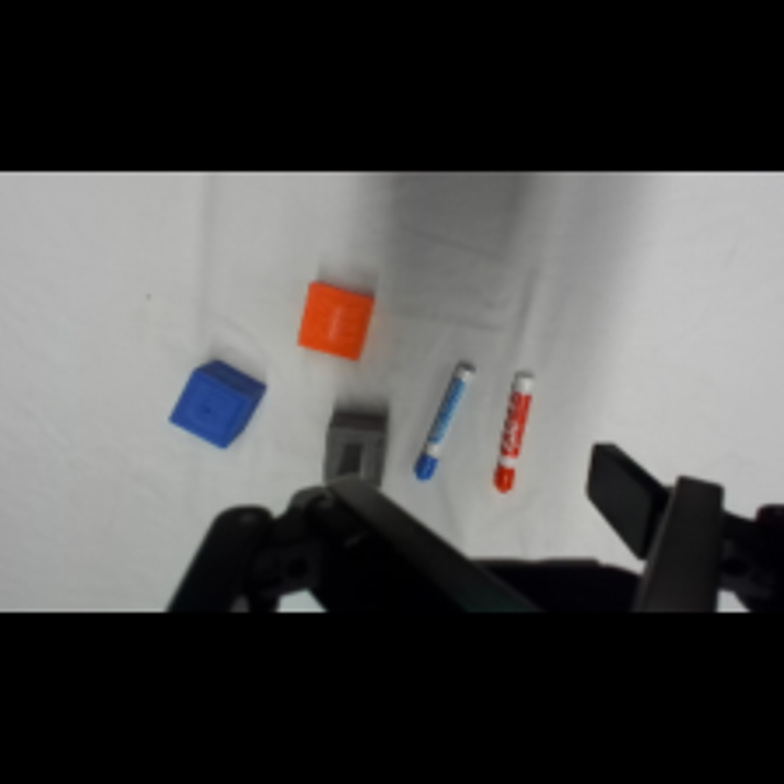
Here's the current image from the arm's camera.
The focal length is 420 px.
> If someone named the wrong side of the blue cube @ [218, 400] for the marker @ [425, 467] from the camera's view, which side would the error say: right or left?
left
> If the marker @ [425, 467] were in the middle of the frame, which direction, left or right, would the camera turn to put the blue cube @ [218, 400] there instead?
left
